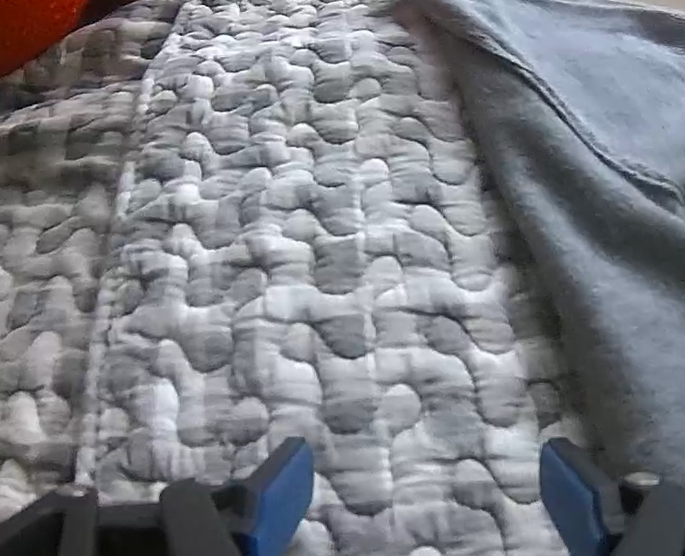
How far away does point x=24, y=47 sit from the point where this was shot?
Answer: about 31.5 centimeters
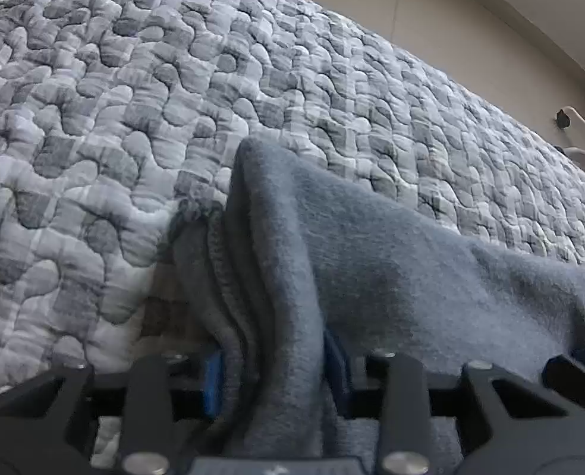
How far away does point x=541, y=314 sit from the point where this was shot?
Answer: about 21.4 centimeters
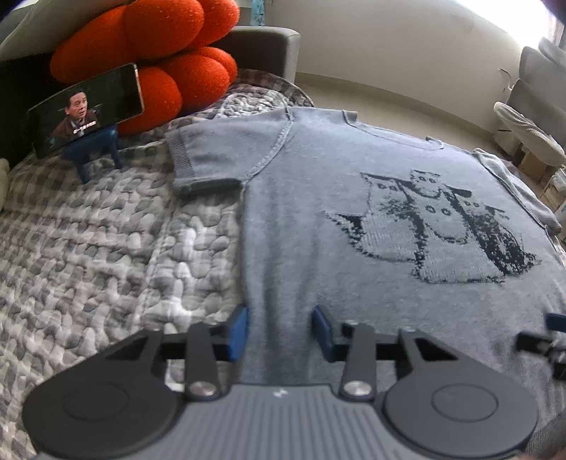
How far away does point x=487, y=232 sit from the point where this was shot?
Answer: about 24.6 centimeters
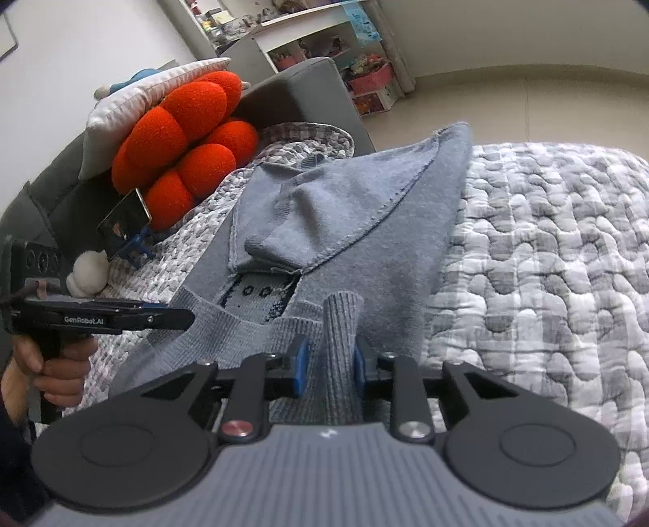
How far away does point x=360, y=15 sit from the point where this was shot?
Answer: about 122.3 centimeters
